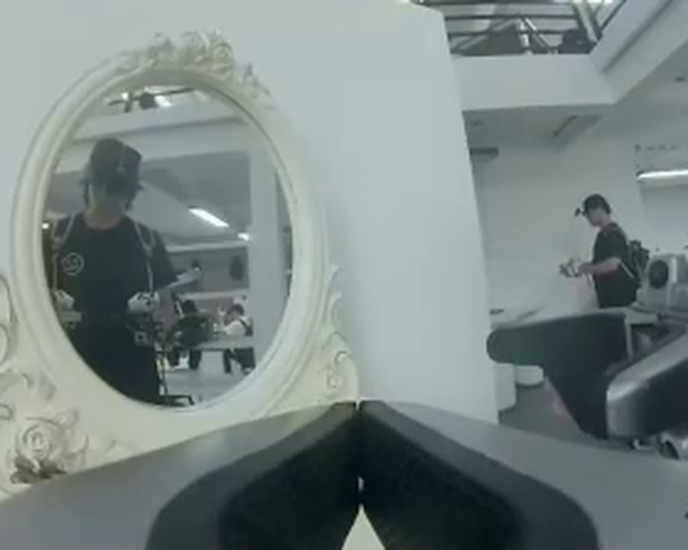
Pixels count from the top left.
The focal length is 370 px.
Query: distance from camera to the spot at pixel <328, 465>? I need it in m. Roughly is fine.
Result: approx. 0.10 m
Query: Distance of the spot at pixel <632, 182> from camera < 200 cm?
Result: no
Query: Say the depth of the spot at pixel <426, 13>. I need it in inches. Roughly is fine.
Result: approx. 42 in
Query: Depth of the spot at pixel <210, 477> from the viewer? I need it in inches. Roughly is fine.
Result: approx. 3 in
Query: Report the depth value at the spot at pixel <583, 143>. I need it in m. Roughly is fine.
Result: approx. 3.71 m
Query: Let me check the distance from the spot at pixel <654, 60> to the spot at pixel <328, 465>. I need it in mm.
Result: approx. 3421 mm
